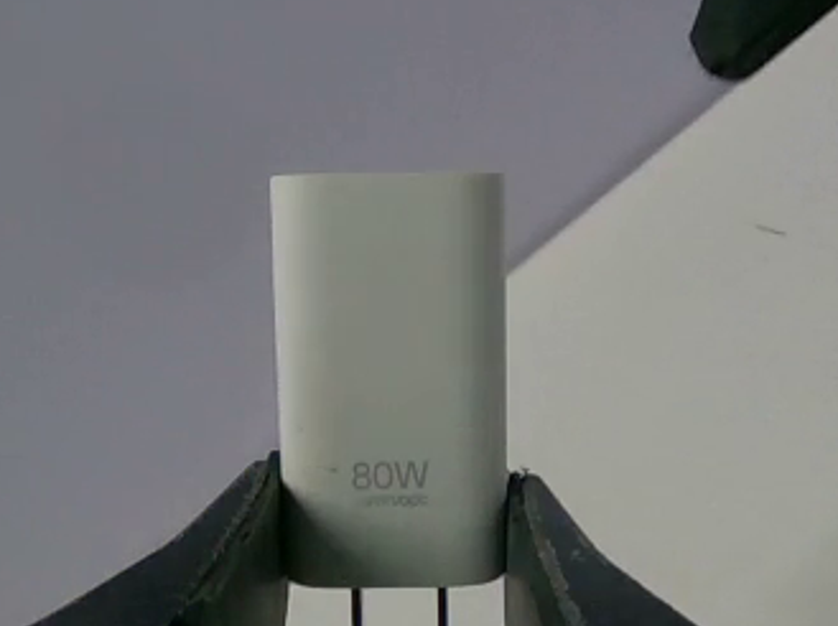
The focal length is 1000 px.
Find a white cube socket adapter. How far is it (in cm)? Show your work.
Pixel: (388, 263)
Edge pixels: (385, 174), (399, 586)
Size in pixels = √((399 - 385)² + (586 - 174)²) = 412 px
Real size ≈ 5.4 cm
Distance from the camera = focal length · real size / size in pixels = 1000 · 5.4 / 412 = 13.1 cm
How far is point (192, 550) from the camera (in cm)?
10.7
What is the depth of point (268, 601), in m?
0.121
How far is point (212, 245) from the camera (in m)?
0.648
